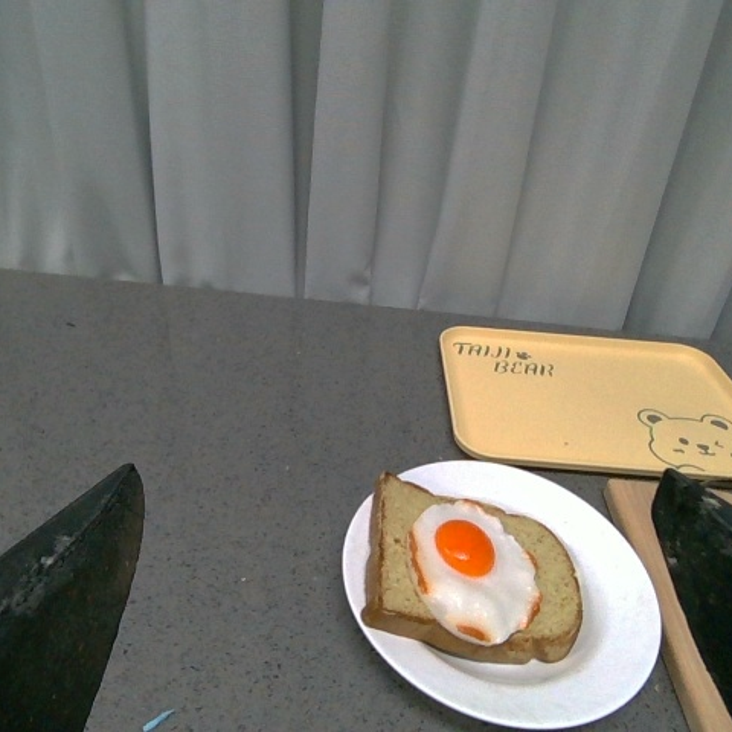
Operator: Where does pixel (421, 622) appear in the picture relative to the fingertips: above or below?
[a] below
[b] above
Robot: [a]
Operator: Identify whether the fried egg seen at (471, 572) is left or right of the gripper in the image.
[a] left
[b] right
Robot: [b]
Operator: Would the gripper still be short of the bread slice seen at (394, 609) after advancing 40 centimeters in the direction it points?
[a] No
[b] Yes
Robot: [a]
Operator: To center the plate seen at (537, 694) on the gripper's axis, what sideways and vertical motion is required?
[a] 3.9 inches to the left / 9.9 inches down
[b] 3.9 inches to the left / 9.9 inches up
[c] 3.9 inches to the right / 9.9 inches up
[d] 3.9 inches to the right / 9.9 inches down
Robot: [d]
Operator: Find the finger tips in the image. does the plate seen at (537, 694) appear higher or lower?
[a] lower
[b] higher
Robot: [a]
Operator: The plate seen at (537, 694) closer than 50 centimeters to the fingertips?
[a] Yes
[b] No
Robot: [a]
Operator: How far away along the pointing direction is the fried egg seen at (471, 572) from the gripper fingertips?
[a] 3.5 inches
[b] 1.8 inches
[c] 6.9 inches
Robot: [c]
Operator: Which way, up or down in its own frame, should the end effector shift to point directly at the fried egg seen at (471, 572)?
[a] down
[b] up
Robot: [a]
